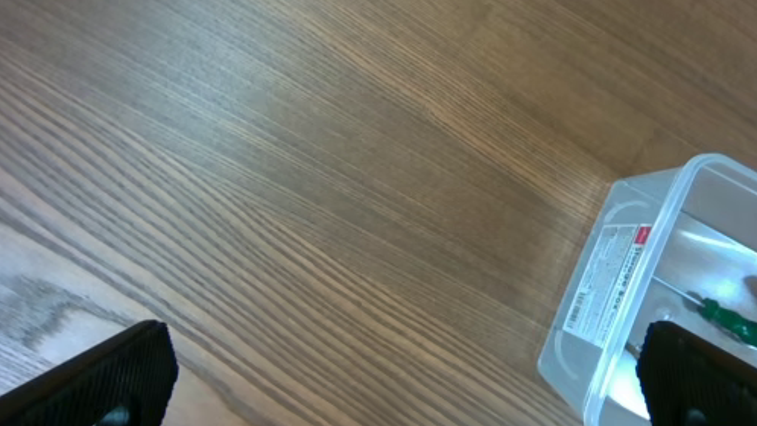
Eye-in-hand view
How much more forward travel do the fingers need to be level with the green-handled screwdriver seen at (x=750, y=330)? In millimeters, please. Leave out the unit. 217
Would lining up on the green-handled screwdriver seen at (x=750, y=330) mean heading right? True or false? True
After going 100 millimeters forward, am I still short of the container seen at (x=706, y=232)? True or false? True
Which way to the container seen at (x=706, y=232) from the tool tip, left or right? right
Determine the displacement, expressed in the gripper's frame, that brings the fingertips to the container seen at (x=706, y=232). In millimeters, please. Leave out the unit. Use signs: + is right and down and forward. 234, 143, 258
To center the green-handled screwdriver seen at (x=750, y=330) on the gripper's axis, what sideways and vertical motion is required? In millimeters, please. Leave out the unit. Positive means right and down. 265, 208
